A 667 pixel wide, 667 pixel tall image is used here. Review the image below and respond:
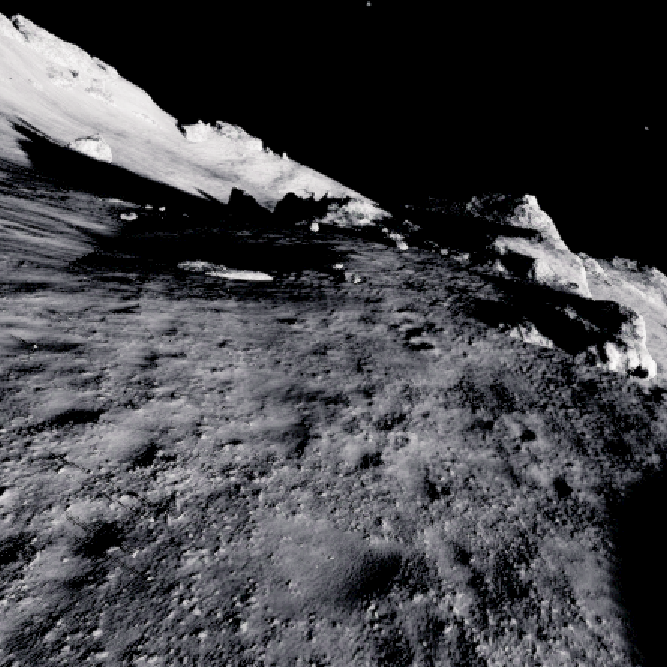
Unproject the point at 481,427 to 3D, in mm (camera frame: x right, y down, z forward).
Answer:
(3250, 2036, 10369)

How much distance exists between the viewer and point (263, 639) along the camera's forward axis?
14.2ft

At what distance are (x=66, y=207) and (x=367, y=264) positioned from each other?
13.3 m

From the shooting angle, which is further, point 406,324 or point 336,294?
point 336,294

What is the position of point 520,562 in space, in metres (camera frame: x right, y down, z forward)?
(2.52, 3.05, 6.45)

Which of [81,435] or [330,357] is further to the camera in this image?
[330,357]

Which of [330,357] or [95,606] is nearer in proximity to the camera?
[95,606]

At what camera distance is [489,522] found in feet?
23.4

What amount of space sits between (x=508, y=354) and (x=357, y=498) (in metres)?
11.5

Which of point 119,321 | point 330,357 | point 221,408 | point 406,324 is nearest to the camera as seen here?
point 221,408

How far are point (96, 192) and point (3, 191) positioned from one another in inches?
407

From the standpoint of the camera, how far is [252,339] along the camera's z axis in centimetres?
1097

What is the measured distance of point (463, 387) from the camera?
12.4 meters

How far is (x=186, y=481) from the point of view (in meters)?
5.95

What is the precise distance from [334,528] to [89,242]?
14313 mm

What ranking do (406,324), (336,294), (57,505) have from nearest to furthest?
(57,505) < (406,324) < (336,294)

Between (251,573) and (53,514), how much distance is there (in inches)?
78.2

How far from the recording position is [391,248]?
29.9 metres

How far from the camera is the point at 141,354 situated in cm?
850

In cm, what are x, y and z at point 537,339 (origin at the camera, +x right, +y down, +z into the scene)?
(819, 22, 1871)

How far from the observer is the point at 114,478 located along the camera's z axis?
5623mm

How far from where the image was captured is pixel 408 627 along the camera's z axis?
4.88 meters

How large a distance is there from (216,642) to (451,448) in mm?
5764
